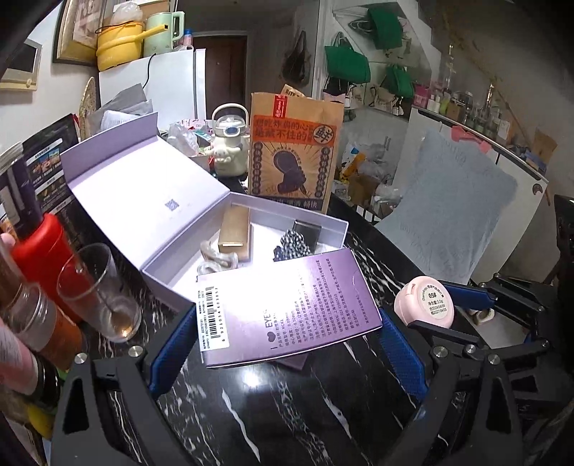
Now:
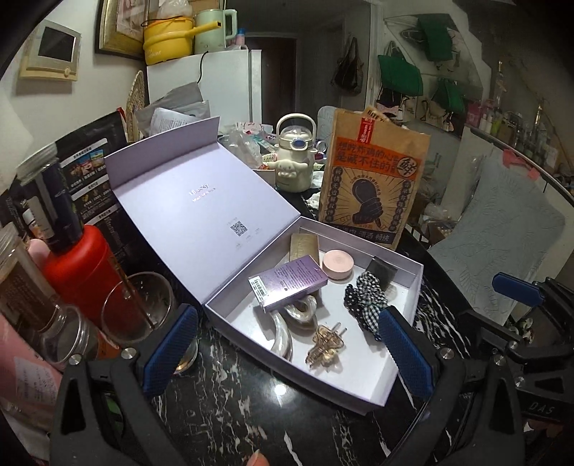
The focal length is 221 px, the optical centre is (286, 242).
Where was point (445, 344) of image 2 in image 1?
[384, 298]
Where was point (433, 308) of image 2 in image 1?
[369, 265]
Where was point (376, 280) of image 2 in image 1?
[299, 237]
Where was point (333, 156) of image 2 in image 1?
[253, 133]
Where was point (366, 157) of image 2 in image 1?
[283, 130]
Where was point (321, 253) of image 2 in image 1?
[252, 223]
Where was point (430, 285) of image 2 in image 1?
[364, 245]
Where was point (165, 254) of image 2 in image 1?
[110, 231]
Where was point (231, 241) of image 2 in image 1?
[165, 215]
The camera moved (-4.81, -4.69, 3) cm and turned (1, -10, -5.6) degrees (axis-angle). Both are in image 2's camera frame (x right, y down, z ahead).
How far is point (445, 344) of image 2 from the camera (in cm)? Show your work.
Match in image 1: (384, 298)
Lens distortion: too large to triangulate
Depth by eye: about 23.6 cm
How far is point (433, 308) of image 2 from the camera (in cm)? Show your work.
Match in image 1: (369, 265)
Lens distortion: too large to triangulate
Depth by eye: about 28.8 cm
